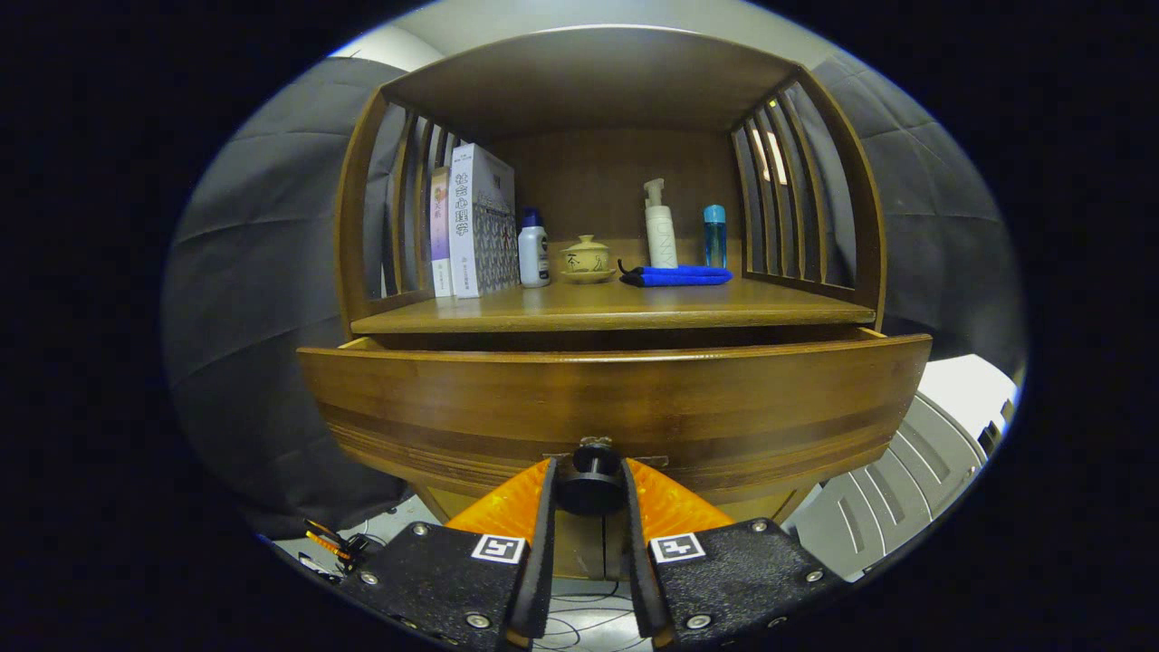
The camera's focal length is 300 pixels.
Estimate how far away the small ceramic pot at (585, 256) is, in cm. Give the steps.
Real size ≈ 6.9 cm
Edge pixels: (561, 255), (608, 251)
Size in the image = √((608 - 561)² + (255 - 251)²) = 47 px
Depth = focal length × real size / size in the image = 300 × 6.9 / 47 = 44.0 cm
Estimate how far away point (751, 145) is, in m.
0.336
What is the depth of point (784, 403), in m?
0.144
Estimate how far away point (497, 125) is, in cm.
39.0
